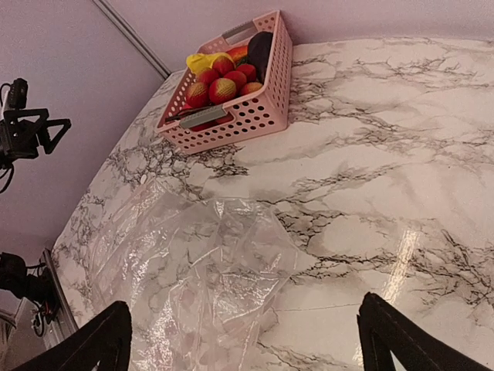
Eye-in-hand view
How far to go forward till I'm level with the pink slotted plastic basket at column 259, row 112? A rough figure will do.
30 cm
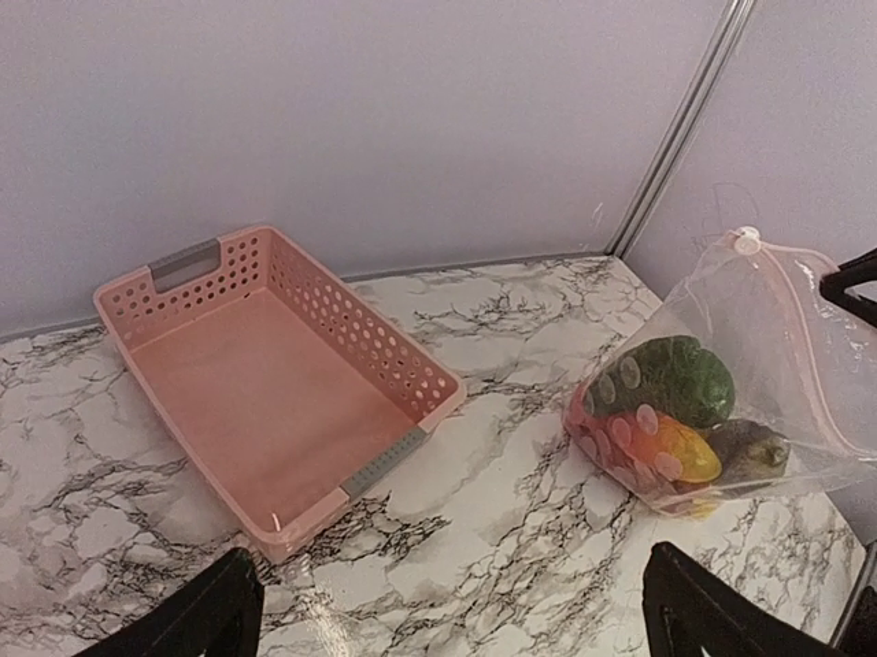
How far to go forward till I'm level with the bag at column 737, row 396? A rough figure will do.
17 cm
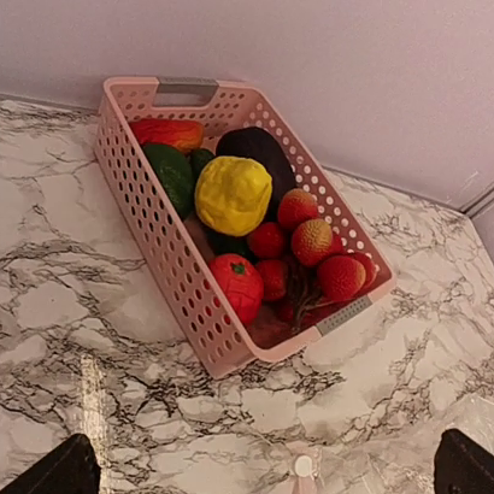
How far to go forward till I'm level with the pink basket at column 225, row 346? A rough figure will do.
17 cm
